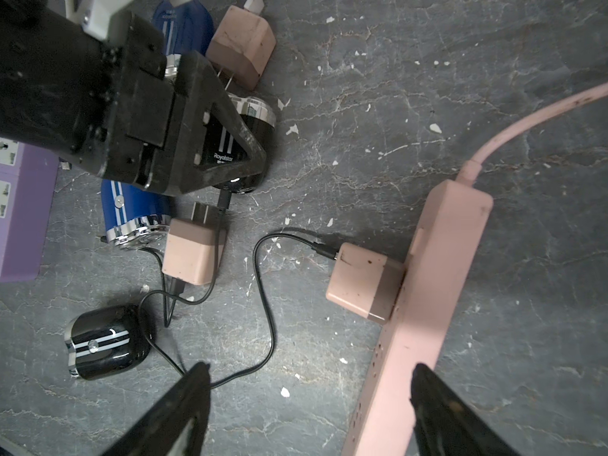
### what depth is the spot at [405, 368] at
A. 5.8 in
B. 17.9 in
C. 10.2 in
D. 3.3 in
A. 5.8 in

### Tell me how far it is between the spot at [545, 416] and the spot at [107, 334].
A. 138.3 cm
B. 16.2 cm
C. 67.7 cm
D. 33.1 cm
D. 33.1 cm

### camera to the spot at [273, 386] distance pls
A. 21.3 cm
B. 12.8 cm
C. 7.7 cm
A. 21.3 cm

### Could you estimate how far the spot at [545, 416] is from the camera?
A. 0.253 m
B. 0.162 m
B. 0.162 m

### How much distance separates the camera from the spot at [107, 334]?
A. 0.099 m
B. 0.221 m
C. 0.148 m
B. 0.221 m

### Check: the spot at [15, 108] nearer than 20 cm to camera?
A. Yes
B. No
A. Yes

